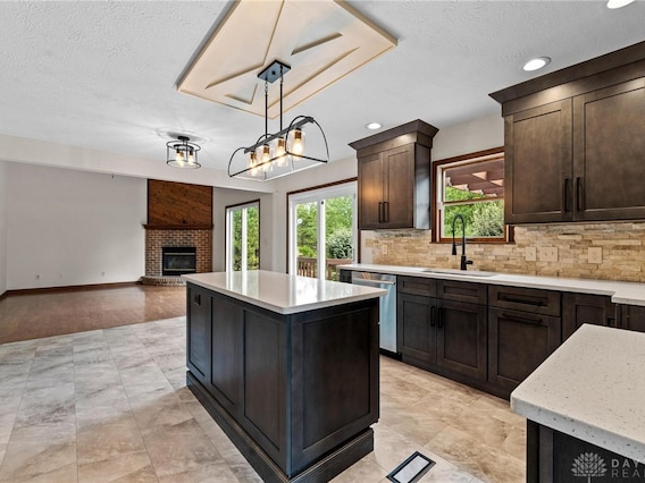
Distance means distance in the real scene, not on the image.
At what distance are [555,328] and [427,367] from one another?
1.22m

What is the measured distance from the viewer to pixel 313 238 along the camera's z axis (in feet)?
18.7

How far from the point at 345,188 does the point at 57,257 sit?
7.30 meters

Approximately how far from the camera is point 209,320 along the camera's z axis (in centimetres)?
247

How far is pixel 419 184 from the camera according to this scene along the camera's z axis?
11.8 feet

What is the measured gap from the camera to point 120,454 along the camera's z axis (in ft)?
6.50

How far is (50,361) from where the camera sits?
3.46 metres

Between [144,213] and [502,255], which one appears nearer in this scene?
[502,255]

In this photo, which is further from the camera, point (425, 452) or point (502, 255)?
point (502, 255)

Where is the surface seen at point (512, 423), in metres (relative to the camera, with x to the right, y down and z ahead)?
(1.30, 1.24, 2.19)

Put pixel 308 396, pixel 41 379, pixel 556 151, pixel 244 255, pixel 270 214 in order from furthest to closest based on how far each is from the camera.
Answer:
pixel 244 255 > pixel 270 214 > pixel 41 379 > pixel 556 151 > pixel 308 396

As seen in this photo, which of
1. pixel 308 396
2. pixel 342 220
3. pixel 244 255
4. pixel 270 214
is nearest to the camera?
pixel 308 396

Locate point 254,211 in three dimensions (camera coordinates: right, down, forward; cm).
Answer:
(-157, -71, 780)

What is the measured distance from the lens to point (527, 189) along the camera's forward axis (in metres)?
2.62

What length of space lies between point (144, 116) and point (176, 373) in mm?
2536

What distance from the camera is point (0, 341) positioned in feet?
13.3

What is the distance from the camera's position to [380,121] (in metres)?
3.49

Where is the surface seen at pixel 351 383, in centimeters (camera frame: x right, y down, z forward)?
(17, 81, 187)

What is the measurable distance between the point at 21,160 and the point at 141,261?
5.33 metres

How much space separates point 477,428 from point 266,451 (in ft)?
4.55

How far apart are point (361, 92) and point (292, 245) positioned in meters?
3.75

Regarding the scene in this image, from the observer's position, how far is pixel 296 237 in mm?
6184

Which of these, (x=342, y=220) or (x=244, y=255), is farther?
(x=244, y=255)
